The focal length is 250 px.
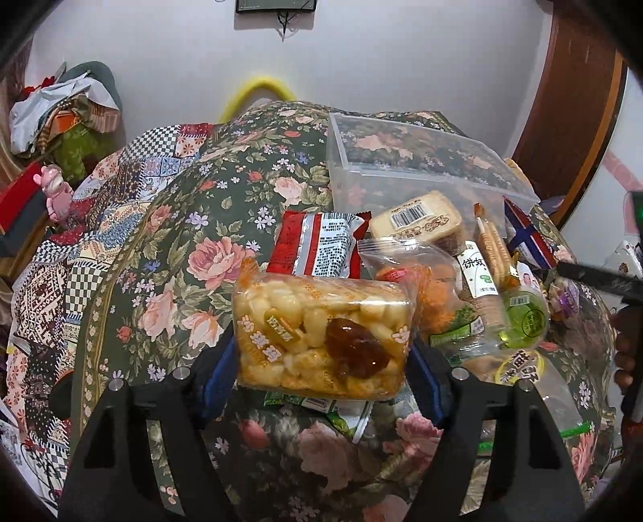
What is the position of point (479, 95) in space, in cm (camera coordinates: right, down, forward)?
(117.8, -122.6, 125.7)

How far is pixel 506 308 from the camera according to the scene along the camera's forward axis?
0.159m

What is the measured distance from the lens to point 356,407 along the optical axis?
0.390ft

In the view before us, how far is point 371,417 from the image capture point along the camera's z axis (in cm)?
12.7

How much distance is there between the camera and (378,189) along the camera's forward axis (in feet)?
0.658

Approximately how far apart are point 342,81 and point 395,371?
1514 millimetres

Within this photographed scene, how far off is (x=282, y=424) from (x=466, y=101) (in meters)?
2.032

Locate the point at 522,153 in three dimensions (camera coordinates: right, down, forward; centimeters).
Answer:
(176.6, -93.8, 148.2)

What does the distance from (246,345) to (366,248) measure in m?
0.124

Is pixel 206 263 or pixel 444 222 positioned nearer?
pixel 444 222

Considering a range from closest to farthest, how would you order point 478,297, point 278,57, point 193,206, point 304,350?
1. point 304,350
2. point 478,297
3. point 193,206
4. point 278,57

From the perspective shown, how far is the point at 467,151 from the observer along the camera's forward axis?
32.0cm

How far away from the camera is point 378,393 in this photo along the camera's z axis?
88mm

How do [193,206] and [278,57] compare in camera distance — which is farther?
[278,57]

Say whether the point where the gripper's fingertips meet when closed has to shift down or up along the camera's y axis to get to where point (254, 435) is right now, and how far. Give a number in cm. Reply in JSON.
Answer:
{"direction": "down", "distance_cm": 7.3}

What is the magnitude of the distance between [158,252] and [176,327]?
12.1cm

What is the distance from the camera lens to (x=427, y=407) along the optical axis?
0.212ft

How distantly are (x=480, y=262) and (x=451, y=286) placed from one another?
0.073 metres

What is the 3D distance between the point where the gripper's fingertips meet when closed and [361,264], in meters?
0.067

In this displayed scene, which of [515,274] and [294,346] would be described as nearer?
[294,346]

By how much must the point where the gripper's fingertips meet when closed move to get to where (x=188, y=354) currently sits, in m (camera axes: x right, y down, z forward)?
(-0.094, 0.032, 0.016)

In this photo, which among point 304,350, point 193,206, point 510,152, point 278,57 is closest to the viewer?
point 304,350

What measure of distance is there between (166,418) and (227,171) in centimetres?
29.7

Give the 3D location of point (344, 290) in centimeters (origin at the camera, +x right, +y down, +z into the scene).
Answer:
(0.8, 1.1, 9.1)

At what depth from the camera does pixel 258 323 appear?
90 mm

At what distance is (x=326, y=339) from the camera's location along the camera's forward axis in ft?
0.289

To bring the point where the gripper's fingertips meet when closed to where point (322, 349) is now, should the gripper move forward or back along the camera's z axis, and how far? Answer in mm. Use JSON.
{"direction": "back", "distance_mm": 42}
